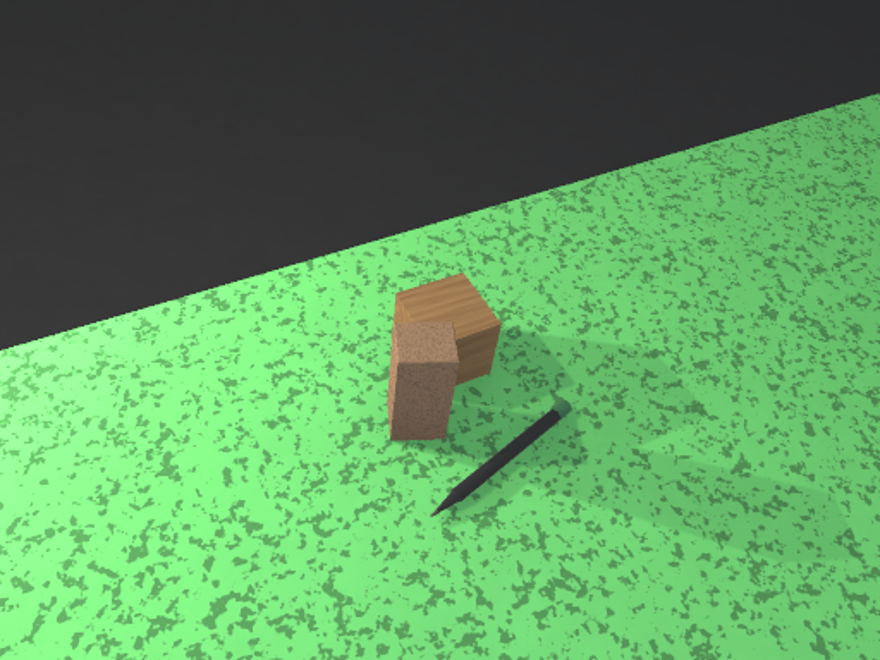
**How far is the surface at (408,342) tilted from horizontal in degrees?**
0°.

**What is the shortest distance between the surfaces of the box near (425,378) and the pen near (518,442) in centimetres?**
4 centimetres.

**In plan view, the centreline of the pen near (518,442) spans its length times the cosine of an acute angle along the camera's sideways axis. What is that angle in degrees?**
44°.

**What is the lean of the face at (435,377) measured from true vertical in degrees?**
0°.

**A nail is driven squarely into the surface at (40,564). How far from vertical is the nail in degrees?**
0°.

